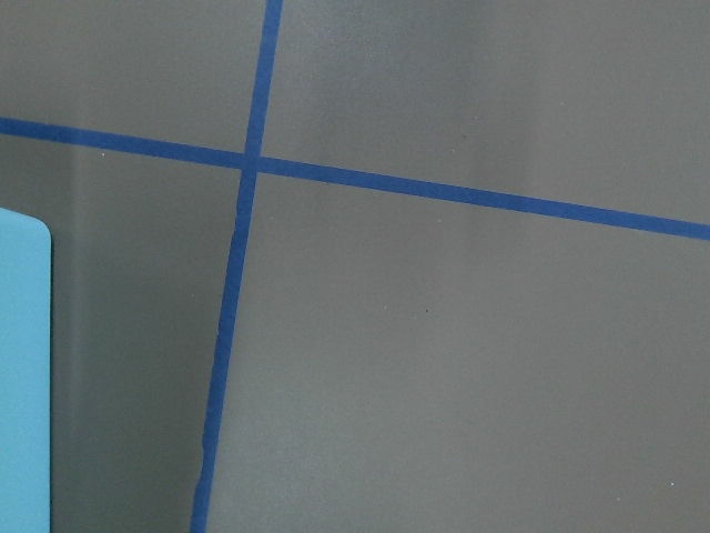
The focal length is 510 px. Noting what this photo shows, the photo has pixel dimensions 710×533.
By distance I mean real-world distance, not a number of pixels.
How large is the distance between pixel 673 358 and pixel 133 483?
36.5 centimetres

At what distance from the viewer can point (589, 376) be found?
0.343 metres

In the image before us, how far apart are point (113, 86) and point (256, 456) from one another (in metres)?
0.250

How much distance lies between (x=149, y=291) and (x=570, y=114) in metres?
0.295

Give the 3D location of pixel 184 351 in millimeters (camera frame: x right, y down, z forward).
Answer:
(-108, 55, 324)

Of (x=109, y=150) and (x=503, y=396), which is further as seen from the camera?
(x=503, y=396)

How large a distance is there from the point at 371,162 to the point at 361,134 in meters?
0.019

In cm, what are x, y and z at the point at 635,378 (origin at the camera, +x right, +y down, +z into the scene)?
(18.9, 7.7, 34.5)

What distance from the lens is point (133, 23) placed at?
0.317 meters

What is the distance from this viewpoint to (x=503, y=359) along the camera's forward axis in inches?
13.33

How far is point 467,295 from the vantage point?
13.22 inches

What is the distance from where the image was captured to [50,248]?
12.22 inches

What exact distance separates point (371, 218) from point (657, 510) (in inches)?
11.00

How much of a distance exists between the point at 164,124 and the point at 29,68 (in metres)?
0.088

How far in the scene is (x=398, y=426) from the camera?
335mm

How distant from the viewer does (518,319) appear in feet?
1.110

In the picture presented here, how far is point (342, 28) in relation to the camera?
1.068 feet

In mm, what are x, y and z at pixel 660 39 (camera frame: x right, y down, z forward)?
(203, -150, 339)

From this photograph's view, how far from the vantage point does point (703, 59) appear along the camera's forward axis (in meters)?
0.342
